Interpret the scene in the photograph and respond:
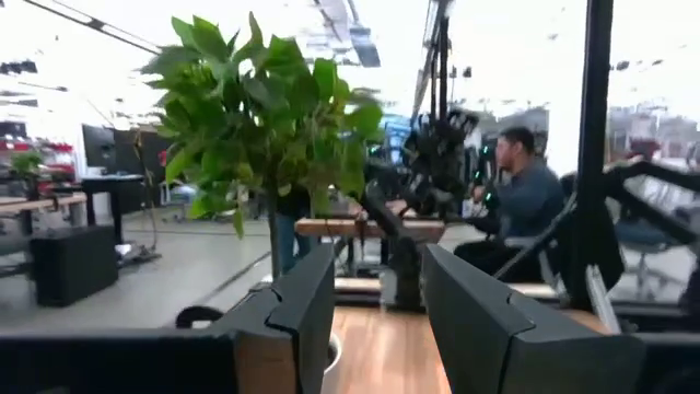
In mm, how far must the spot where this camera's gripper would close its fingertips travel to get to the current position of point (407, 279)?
706

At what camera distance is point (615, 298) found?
31.24 inches

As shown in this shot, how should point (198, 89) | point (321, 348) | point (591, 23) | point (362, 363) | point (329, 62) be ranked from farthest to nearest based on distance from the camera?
1. point (591, 23)
2. point (362, 363)
3. point (329, 62)
4. point (198, 89)
5. point (321, 348)

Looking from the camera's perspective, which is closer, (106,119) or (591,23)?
(591,23)

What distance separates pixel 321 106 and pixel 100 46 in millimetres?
4471

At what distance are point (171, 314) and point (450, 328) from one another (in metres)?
3.104

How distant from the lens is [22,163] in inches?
122.37

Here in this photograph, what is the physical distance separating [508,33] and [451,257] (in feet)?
13.968

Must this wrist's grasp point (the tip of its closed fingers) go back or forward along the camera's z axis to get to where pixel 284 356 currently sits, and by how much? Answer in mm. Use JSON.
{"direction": "back", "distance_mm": 58}

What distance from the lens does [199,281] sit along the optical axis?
11.145ft

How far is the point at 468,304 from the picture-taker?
75mm

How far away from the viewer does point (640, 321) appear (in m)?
0.716

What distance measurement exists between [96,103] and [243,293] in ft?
9.440

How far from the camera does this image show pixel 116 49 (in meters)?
3.670

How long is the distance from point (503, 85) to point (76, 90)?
15.268 feet

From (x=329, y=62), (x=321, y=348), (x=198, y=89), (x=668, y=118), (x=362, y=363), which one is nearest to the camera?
(x=321, y=348)

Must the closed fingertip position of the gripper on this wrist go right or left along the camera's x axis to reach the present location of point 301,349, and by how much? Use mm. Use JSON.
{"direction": "left", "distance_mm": 19}

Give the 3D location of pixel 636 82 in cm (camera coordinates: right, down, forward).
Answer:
(285.0, -117.8, 351.9)

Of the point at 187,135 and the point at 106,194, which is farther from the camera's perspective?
the point at 106,194

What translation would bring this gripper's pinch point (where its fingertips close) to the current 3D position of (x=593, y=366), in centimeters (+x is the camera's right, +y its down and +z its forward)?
(2.0, 0.1, -6.6)

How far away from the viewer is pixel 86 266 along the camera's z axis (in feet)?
9.770

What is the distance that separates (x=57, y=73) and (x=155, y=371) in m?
4.993

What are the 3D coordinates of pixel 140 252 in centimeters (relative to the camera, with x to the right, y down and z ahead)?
(-242.7, 60.0, 402.8)

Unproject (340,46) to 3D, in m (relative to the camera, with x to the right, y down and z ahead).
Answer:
(-0.135, -1.755, 4.045)

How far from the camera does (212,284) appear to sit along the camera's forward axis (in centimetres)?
332.8

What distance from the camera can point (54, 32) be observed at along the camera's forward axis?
3.540m

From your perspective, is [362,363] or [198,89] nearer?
[198,89]
